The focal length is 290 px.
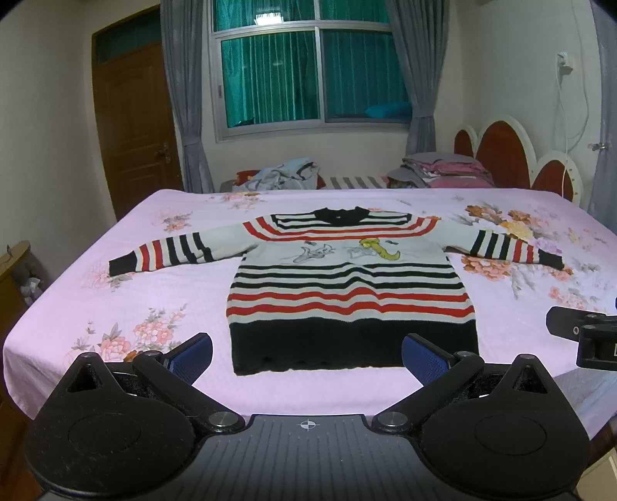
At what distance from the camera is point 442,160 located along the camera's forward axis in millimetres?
1457

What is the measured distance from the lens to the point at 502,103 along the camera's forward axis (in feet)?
4.675

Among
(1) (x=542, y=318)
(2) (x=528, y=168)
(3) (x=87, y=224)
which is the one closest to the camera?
(1) (x=542, y=318)

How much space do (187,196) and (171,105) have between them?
1564 mm

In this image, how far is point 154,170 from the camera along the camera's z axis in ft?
7.168

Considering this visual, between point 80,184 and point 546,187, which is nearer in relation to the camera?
point 546,187

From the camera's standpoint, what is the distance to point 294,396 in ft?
1.057

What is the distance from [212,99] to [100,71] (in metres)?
1.256

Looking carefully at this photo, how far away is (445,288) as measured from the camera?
482 mm

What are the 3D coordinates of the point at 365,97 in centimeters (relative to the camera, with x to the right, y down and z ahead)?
(46.5, -138.8, 205.3)

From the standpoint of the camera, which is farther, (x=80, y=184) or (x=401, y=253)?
(x=80, y=184)

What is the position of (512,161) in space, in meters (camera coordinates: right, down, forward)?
(1.258, -0.651, 1.374)

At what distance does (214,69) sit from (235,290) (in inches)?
86.83

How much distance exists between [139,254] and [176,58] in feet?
6.295

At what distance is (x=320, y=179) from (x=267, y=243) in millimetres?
1400

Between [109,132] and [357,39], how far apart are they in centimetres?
231.2

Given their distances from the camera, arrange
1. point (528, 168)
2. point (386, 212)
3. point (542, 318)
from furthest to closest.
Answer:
point (528, 168), point (386, 212), point (542, 318)

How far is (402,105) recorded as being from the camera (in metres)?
2.073

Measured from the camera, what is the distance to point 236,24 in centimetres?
166.7

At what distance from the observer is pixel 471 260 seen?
22.58 inches

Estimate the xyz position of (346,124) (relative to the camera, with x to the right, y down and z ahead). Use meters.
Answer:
(0.302, -1.141, 2.114)

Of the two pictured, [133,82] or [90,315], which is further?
[133,82]

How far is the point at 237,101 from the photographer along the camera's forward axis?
2.041 metres
